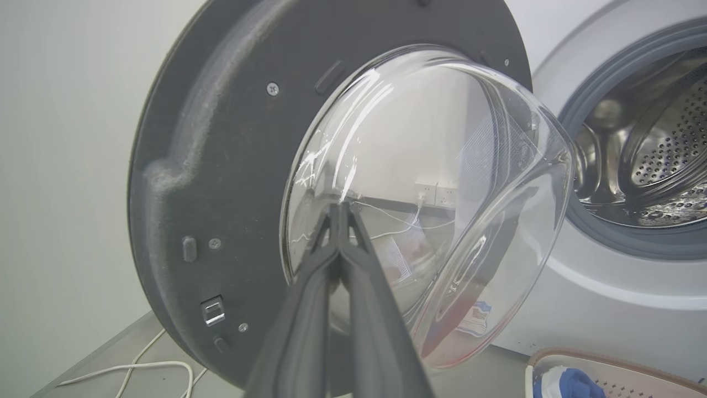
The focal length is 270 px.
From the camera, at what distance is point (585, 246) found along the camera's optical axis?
45.1cm

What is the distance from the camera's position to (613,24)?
33.4 cm

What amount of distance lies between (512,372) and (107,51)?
1.074m

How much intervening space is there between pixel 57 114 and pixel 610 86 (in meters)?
0.974

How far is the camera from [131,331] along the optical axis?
31.02 inches

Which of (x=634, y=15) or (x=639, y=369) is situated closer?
(x=634, y=15)

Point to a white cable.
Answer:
(141, 365)

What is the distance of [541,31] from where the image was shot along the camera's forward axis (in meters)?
0.357

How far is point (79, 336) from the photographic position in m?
0.667

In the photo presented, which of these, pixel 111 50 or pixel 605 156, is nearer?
pixel 111 50

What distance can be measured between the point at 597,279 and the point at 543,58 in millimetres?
393

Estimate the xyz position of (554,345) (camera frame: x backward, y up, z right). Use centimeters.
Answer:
(-52.8, -31.3, 41.6)

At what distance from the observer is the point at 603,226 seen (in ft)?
1.403

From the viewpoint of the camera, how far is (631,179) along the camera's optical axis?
67.5cm

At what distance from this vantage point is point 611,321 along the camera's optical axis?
1.499ft

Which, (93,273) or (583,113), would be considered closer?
(583,113)

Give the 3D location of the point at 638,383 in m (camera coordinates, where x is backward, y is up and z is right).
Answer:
(-0.411, -0.322, 0.484)
